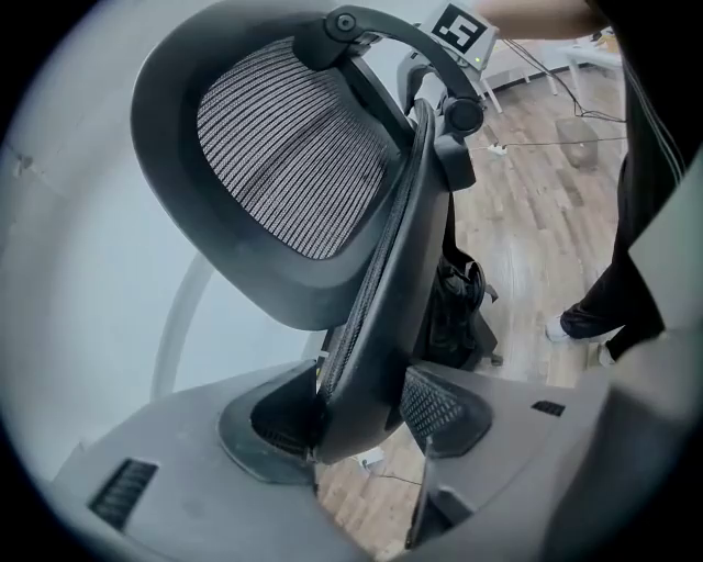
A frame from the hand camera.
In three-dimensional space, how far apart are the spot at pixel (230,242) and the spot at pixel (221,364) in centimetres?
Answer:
150.5 cm.
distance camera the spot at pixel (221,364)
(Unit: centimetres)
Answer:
103.6 cm.
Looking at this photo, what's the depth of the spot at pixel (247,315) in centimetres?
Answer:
118.2 cm.
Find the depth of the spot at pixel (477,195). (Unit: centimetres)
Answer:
107.8 cm.
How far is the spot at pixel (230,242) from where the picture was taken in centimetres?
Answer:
12.3 cm.
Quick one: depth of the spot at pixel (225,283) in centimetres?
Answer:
108.6 cm.
